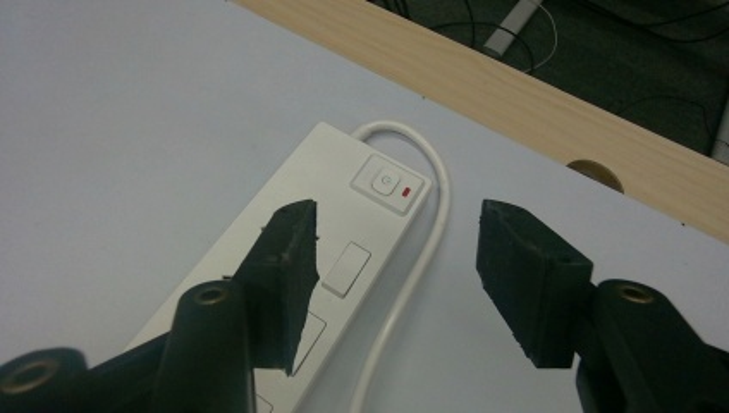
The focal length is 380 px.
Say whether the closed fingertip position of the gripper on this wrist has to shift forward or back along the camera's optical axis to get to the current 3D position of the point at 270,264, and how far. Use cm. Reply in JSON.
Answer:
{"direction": "back", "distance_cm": 4.2}

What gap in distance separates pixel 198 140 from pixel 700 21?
190.0 centimetres

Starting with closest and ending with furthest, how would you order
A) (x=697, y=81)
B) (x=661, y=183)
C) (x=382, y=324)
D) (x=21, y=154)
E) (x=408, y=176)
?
(x=382, y=324) → (x=408, y=176) → (x=21, y=154) → (x=661, y=183) → (x=697, y=81)

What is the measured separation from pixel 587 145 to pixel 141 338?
339 millimetres

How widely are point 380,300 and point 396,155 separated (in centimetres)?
10.3

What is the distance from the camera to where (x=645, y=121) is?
1166 mm

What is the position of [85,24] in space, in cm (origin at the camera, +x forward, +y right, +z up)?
(30.5, -22.9, 14.9)

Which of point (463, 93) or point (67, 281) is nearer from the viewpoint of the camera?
point (67, 281)

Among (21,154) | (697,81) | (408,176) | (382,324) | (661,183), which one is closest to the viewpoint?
(382,324)

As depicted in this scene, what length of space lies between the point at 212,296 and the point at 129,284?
18.5 centimetres

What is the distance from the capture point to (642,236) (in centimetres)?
24.7

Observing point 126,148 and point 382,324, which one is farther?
point 126,148

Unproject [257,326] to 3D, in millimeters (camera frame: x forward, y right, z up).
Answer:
(73, -21, -23)

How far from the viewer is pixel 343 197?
0.723 ft

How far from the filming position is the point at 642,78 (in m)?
1.249

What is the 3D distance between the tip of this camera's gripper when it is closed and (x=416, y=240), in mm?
128

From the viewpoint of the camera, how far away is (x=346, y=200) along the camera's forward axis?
0.721 feet

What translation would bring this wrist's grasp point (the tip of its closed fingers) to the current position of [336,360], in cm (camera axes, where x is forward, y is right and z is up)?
(9.0, -2.4, -7.7)

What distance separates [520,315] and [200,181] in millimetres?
223

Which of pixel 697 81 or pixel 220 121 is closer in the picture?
pixel 220 121

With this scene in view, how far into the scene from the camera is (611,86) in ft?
4.009

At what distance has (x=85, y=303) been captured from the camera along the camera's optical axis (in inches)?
8.18

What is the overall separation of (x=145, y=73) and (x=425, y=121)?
218 millimetres

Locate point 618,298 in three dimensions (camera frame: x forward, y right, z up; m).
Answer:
(0.065, 0.045, -0.016)

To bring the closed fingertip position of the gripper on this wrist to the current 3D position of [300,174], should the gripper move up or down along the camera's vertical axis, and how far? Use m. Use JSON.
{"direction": "up", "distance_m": 0.025}

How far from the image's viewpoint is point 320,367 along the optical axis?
7.05 inches

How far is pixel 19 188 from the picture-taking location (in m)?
0.237
